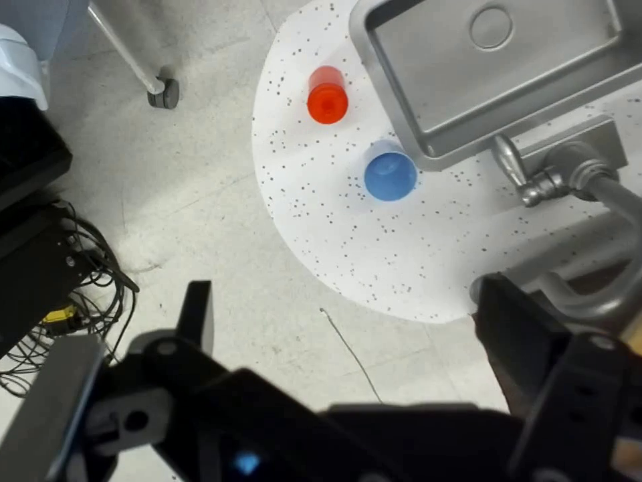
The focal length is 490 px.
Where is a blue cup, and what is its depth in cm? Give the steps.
Pixel: (390, 171)
Opposite edges: (368, 190), (405, 154)
Size in the image = √((405 − 368)² + (190 − 154)²) = 52 px
Actual size ≈ 4.4 cm
Distance = focal length × actual size / size in the image = 490 × 4.4 / 52 = 41.5 cm
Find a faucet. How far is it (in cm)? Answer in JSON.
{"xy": [577, 173], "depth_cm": 41.6}
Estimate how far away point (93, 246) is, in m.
1.283
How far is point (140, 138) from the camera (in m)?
1.141
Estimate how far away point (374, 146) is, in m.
0.508
